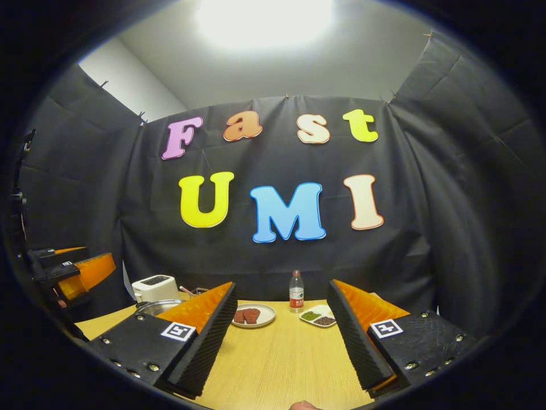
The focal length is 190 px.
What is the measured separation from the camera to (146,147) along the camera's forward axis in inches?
41.68

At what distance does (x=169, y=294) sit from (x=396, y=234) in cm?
112.2

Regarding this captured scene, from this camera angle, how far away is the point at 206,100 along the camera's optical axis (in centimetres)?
228.8

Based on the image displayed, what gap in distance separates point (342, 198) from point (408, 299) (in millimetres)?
714

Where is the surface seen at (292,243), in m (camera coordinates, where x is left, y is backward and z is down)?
(-0.090, -0.848, 0.206)

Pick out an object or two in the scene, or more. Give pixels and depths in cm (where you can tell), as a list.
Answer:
- wooden table (277,365)
- water bottle (296,291)
- white toaster (156,287): 57.0 cm
- white two-part dish (318,317): 56.2 cm

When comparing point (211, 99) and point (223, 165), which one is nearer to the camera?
point (223, 165)

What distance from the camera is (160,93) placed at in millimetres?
1772

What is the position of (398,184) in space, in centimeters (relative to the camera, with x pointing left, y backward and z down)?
(-66.8, -81.0, -13.1)

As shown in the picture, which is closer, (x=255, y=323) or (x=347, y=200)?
(x=255, y=323)

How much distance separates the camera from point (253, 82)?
2.006 metres

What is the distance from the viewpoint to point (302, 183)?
906mm

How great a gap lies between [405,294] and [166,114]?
126.51 inches

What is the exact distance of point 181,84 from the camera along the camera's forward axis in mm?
1867

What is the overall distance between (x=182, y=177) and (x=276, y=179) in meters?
0.579

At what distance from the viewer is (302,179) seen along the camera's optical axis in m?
0.912

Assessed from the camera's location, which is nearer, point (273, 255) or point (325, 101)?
point (273, 255)

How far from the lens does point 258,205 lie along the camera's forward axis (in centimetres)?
90.5
